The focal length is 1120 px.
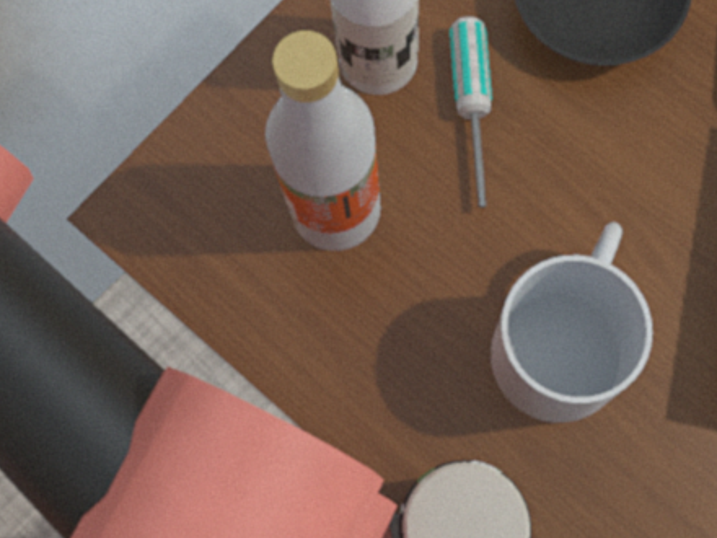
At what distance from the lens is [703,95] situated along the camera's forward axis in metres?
0.76

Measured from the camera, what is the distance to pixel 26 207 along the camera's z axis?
160.6 cm

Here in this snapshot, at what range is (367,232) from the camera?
0.74m

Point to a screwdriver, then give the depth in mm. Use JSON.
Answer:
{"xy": [471, 85], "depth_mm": 745}

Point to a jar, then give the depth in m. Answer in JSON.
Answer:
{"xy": [465, 529], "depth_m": 0.587}

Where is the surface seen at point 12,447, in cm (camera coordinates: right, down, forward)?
(-12.9, 6.6, 42.4)

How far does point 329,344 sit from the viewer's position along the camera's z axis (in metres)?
0.73

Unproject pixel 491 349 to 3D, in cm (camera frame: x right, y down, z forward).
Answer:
(8.6, 5.2, 72.1)

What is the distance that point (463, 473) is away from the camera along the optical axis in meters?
0.59

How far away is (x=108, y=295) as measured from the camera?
0.74 meters

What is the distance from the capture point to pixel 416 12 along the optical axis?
2.275ft

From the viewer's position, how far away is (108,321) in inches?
18.22
